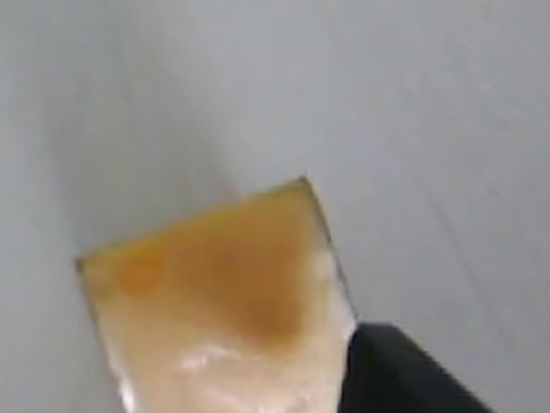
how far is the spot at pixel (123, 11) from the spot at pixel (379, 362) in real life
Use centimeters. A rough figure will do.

12 cm

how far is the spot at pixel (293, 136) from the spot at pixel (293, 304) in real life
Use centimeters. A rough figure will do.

6 cm

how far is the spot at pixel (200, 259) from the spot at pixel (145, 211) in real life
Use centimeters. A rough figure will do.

5 cm

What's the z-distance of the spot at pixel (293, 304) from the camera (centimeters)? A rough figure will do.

14 cm

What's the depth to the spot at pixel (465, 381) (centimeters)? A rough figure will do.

18 cm

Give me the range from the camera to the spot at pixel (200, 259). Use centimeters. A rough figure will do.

14 cm

